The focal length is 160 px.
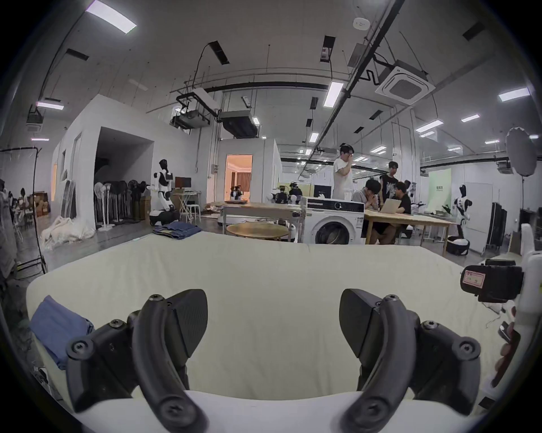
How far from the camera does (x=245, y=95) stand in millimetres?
5522

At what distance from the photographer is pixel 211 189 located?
6.09 metres

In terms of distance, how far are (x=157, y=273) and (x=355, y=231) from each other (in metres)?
1.56

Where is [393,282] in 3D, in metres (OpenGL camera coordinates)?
(0.480, -0.258, -0.482)

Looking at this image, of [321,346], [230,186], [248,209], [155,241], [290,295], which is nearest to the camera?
[321,346]

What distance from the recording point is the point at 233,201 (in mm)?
1741

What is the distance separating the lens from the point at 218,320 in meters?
0.31

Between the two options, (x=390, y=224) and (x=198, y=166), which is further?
(x=198, y=166)

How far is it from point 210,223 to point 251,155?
3.60 m

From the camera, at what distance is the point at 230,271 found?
1.849 feet

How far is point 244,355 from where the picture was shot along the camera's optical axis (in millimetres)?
225

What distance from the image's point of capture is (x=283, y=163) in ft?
26.30

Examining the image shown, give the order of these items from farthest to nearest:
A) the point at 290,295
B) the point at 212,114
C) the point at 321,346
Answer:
1. the point at 212,114
2. the point at 290,295
3. the point at 321,346

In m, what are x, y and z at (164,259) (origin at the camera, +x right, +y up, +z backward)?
(-0.444, -0.176, -0.560)

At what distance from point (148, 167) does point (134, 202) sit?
1.14 m

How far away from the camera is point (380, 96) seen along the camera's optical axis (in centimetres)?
415.5

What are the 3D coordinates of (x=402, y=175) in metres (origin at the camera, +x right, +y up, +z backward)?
(5.351, 1.691, -4.972)

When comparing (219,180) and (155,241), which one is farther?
(219,180)

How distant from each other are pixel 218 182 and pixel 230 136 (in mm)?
2129

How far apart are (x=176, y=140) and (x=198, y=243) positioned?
562.0 centimetres

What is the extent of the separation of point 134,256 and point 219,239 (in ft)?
1.66

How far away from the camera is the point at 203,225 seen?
3.78m

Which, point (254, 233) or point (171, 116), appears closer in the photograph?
point (254, 233)
